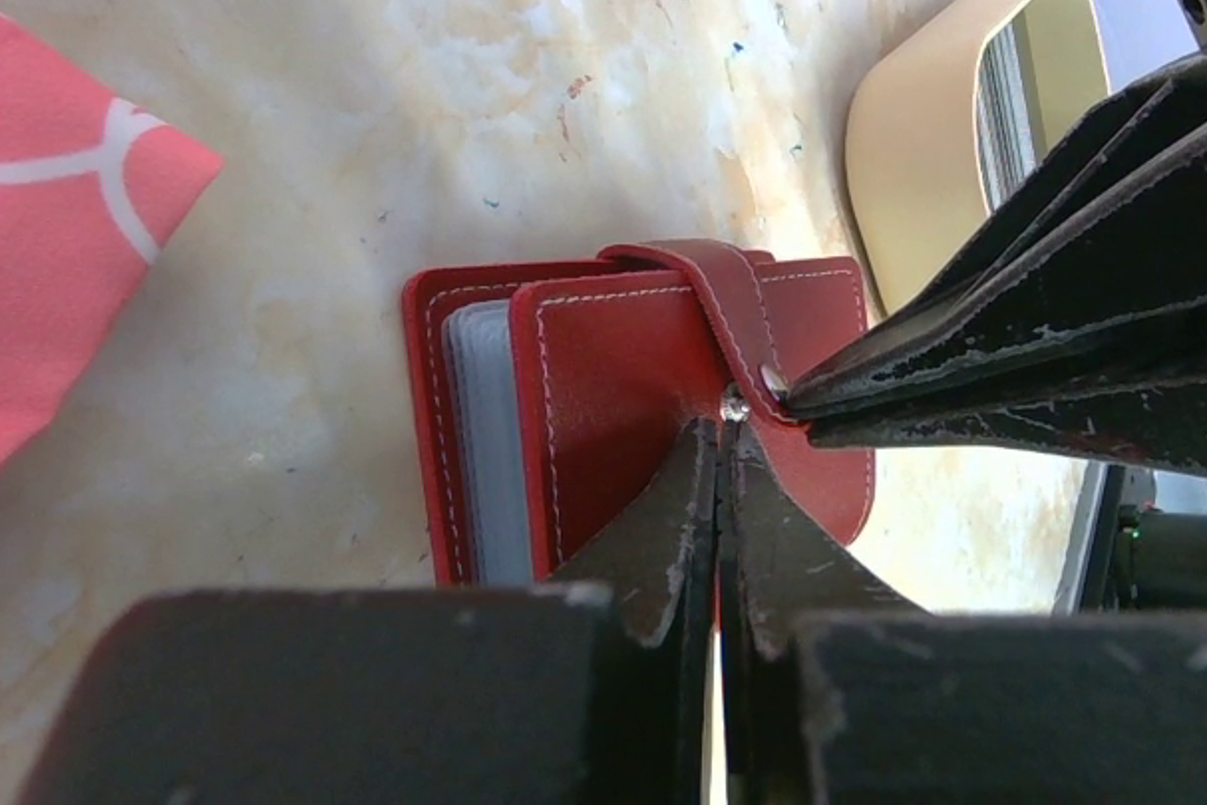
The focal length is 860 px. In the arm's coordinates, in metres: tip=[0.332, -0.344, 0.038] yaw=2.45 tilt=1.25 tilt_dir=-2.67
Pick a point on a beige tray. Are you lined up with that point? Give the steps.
Beige tray: at (909, 154)
Spot straight below the gripper: (715, 439)
Error right in the picture ~ 0.094 m
Error up in the picture ~ 0.084 m
Picture right, in the arm's axes = (cos(yaw), sin(yaw)) = (cos(2.45), sin(2.45)) = (-0.770, 0.638)
Picture up, in the arm's axes = (-sin(yaw), cos(yaw)) = (-0.638, -0.770)
Move = error right * picture right + error up * picture up = 0.094 * (-0.770, 0.638) + 0.084 * (-0.638, -0.770) = (-0.126, -0.005) m
New position = tip + move = (0.332, -0.344) + (-0.126, -0.005) = (0.206, -0.349) m
Distance to move = sqrt((-0.126)**2 + (-0.005)**2) = 0.126 m
Lined up (within 0.02 m)? 0.126 >= 0.02, so no
